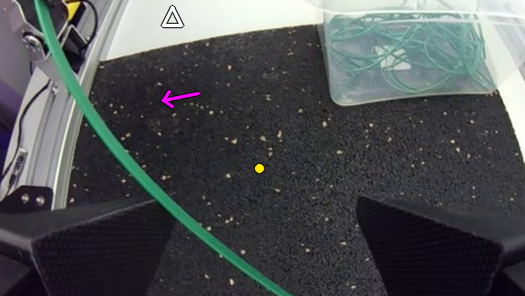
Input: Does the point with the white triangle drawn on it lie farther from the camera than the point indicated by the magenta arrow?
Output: Yes.
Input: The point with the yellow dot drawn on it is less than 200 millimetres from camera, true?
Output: No.
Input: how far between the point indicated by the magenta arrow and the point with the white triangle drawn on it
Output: Around 174 millimetres.
